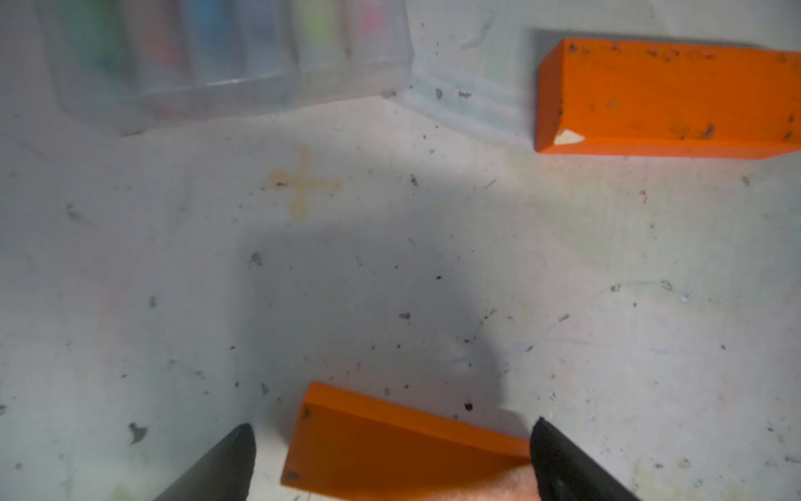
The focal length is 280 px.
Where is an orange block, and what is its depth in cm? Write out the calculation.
Position in the image: (371, 449)
Opposite edges: (293, 431), (482, 483)
Apparent size = √((482 - 293)² + (483 - 431)²) = 196 px
Real size ≈ 6.4 cm
Depth = focal length × real size / apparent size = 280 × 6.4 / 196 = 9.1 cm
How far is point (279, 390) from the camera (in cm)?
10.0
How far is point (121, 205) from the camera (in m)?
0.09
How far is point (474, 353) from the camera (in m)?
0.10
